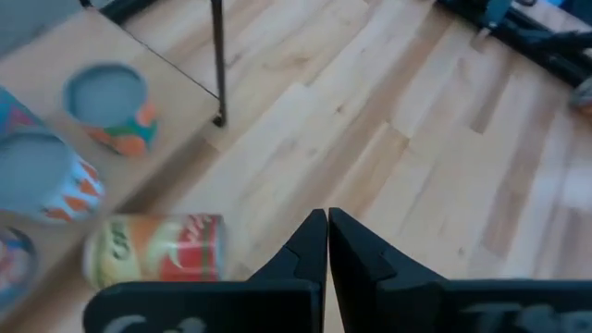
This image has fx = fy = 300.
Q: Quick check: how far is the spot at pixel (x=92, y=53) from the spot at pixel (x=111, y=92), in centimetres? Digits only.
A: 11
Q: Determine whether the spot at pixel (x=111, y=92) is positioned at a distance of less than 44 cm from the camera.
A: yes
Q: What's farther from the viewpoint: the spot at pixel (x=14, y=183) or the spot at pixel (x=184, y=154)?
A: spot at pixel (x=184, y=154)
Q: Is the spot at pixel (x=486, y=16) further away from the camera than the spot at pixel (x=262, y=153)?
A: yes
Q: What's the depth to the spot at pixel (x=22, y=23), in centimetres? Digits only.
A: 35
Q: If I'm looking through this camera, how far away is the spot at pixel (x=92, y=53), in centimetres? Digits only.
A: 32
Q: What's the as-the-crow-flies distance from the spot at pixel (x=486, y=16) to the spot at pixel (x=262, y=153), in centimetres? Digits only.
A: 46
